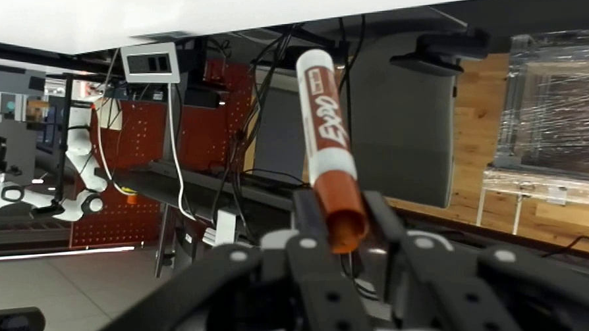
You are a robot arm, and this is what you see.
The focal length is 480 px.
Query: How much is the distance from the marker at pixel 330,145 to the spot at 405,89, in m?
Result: 1.400 m
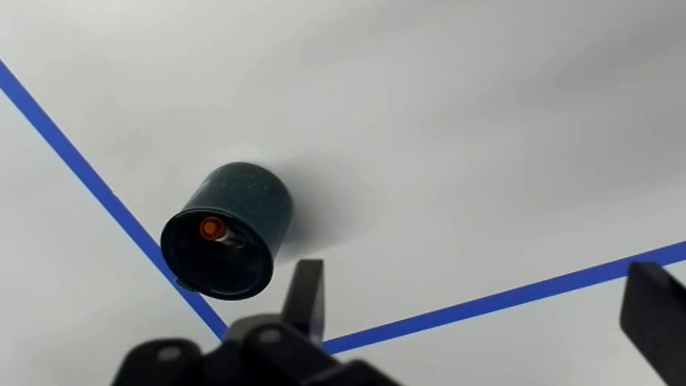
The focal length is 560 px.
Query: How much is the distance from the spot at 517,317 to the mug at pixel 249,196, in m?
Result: 0.323 m
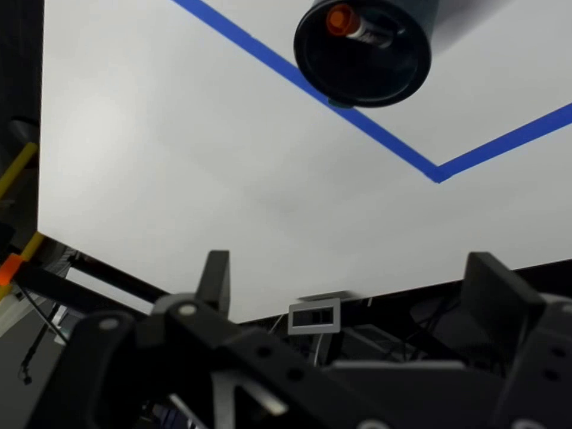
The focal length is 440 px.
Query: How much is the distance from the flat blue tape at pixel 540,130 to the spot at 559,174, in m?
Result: 0.076 m
